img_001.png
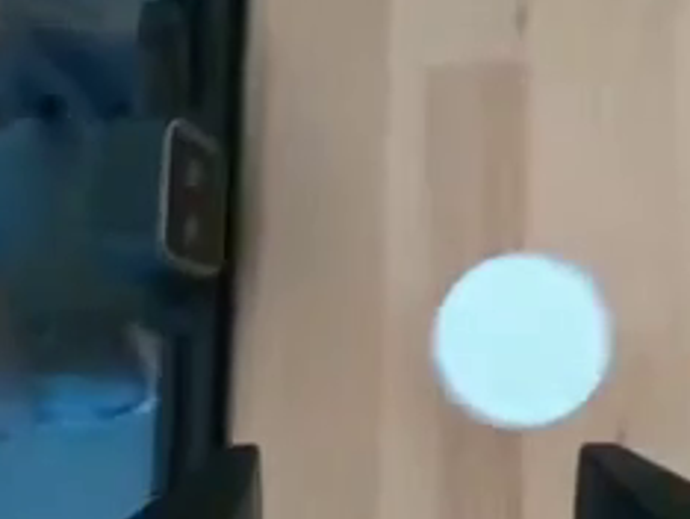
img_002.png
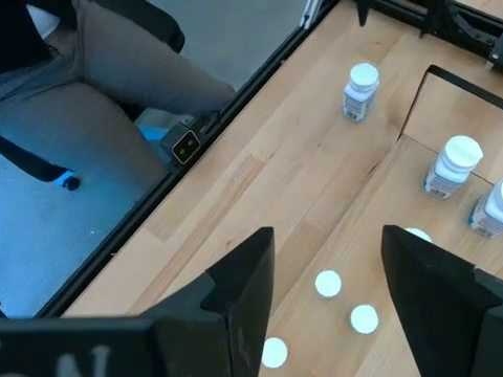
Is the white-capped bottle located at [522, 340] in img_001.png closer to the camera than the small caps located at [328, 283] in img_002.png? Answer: yes
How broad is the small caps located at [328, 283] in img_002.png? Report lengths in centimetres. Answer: approx. 2.6cm
